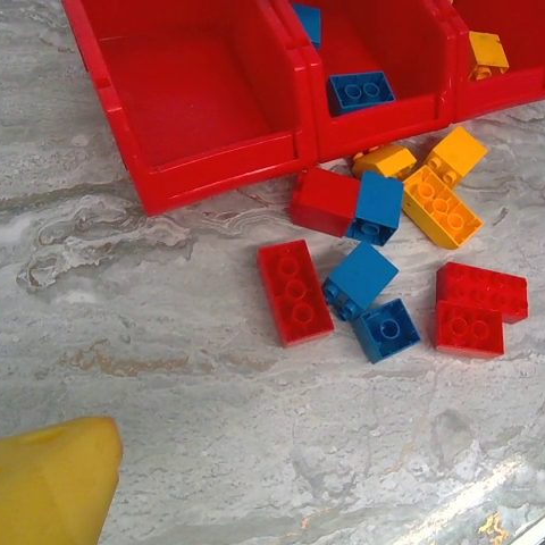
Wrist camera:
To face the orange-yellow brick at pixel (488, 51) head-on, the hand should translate 130 mm to the right and 80 mm up.
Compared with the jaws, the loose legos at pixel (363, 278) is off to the right.
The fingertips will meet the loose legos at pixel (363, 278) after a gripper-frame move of 15 mm to the right, 55 mm down and 188 mm forward.
